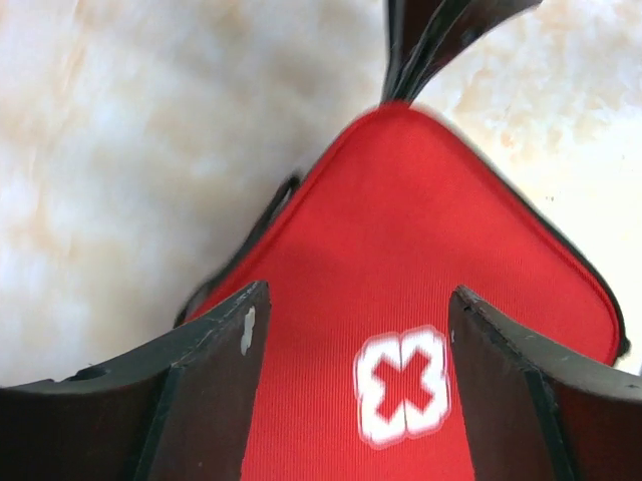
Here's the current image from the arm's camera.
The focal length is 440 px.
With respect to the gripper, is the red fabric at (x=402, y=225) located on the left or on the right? right
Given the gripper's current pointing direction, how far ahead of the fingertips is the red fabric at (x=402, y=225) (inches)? 3.1 in
